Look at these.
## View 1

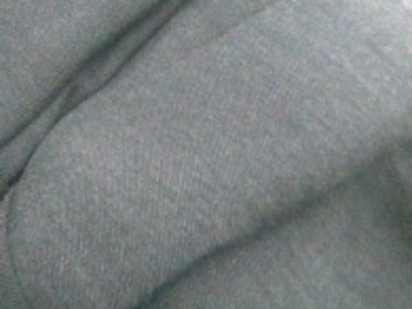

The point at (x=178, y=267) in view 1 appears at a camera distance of 8.3 cm.
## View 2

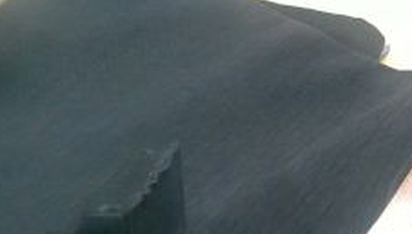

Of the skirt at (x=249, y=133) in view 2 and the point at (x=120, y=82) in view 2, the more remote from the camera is the point at (x=120, y=82) in view 2.
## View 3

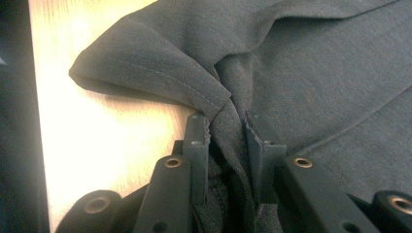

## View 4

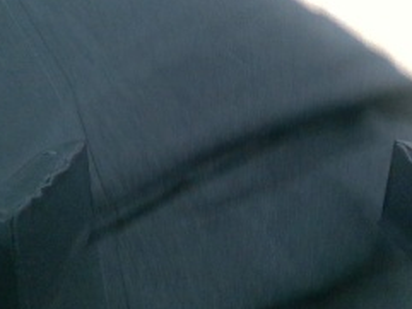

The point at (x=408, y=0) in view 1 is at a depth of 9.8 cm.
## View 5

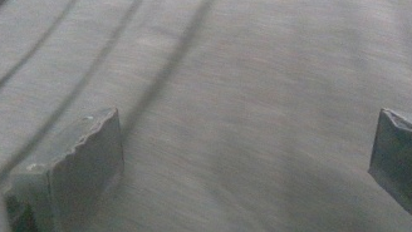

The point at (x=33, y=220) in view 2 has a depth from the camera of 17.2 cm.
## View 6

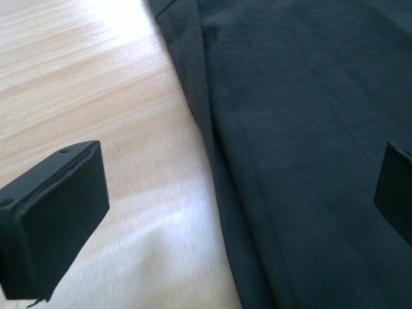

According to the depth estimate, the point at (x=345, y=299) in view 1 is 8.9 cm from the camera.
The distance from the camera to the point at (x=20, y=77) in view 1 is 9.2 cm.
